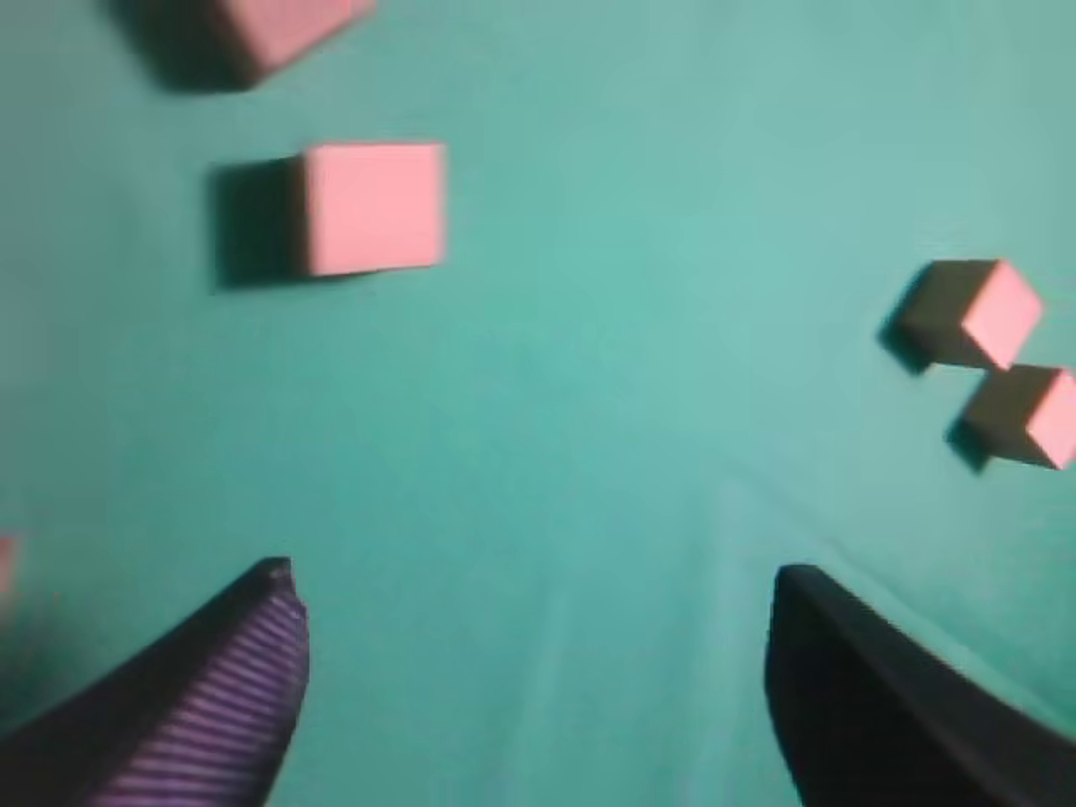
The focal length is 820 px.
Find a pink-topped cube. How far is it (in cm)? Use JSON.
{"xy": [375, 194], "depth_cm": 20.4}
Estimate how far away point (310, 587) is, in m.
0.239
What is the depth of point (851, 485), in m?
0.325
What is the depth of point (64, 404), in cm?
20.6
